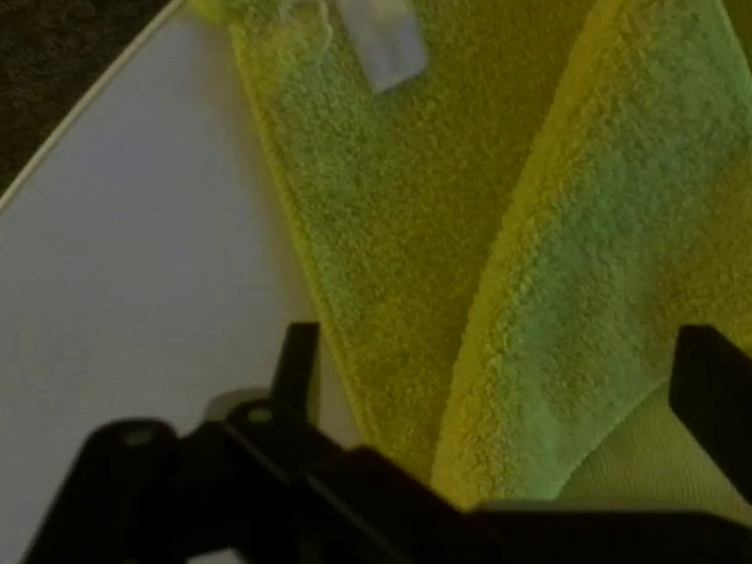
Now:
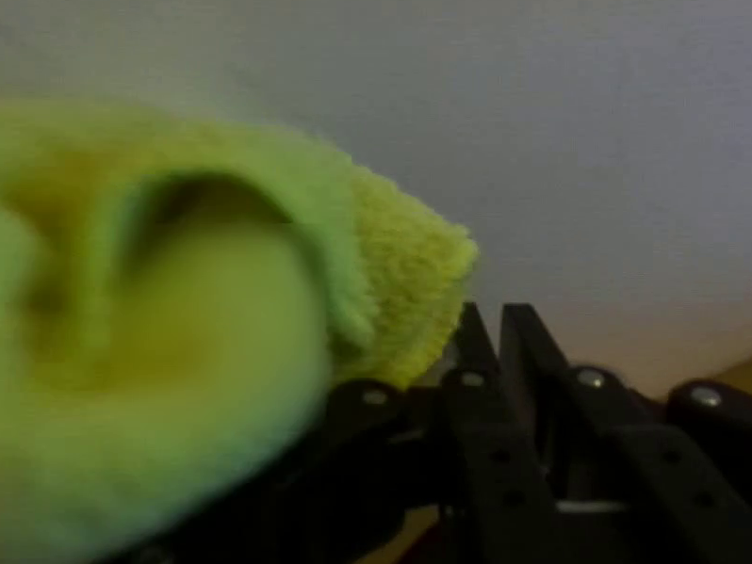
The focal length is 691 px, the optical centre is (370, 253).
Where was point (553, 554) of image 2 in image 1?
on the gripper
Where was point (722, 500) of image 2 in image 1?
on the gripper
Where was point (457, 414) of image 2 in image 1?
on the gripper
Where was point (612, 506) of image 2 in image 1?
on the gripper
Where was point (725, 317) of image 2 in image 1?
out of view
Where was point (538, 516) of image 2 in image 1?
on the gripper
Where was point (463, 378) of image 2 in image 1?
on the gripper
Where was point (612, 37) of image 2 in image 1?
out of view
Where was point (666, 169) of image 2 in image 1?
out of view
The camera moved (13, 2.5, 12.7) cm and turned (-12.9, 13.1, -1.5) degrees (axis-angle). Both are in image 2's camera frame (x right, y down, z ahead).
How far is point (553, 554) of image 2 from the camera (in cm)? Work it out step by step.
In image 1: it moves with the camera, so can't triangulate
Estimated depth ≈ 7.6 cm
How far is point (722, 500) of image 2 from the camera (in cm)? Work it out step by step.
In image 1: it moves with the camera, so can't triangulate
Estimated depth ≈ 8.8 cm
